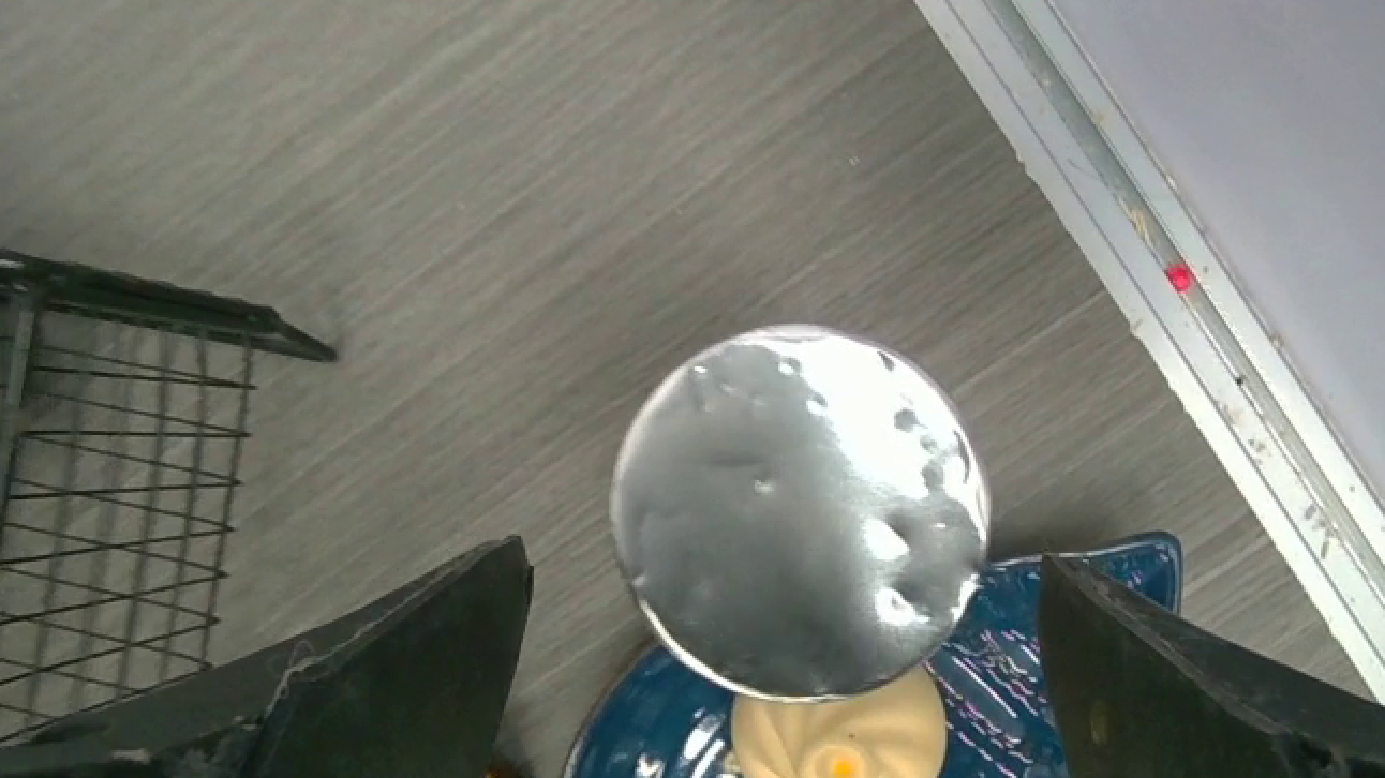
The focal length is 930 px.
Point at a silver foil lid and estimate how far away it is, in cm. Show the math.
Position in the image: (800, 485)
Edges: (716, 345), (885, 682)
Apparent size = √((885 - 716)² + (682 - 345)²) = 377 px
Real size ≈ 5.5 cm
Depth = focal length × real size / apparent size = 930 × 5.5 / 377 = 13.6 cm
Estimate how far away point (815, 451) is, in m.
0.134
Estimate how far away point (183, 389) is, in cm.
29.2
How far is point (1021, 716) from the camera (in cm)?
27.0
